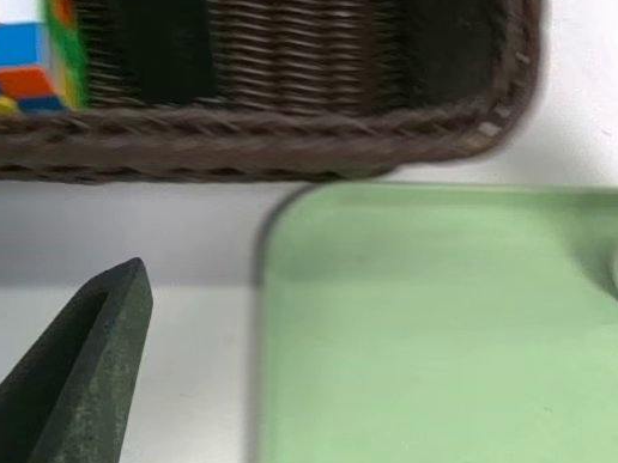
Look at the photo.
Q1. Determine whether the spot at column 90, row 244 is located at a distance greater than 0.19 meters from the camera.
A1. yes

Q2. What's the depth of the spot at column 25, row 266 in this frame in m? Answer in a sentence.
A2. From where the picture was taken, the spot at column 25, row 266 is about 0.334 meters away.

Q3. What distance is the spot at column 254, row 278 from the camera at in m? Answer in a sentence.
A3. The camera sees the spot at column 254, row 278 at a depth of 0.330 meters.

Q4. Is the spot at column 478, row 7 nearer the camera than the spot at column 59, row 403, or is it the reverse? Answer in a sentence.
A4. The nearer to the camera, of the spot at column 478, row 7 and the spot at column 59, row 403, is the spot at column 59, row 403.

